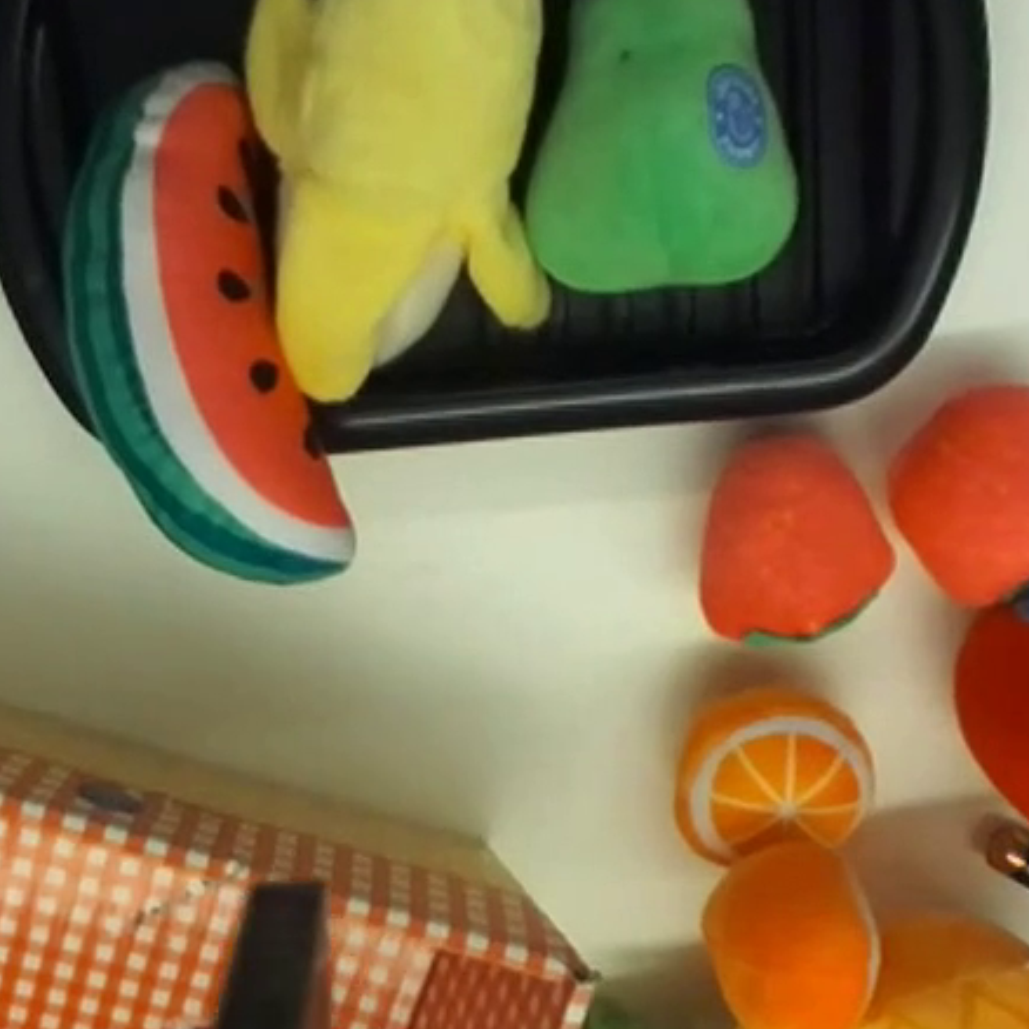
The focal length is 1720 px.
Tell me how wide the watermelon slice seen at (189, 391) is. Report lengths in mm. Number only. 51
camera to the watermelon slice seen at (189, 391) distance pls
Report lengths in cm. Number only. 41.6
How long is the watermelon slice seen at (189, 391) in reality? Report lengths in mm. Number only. 121
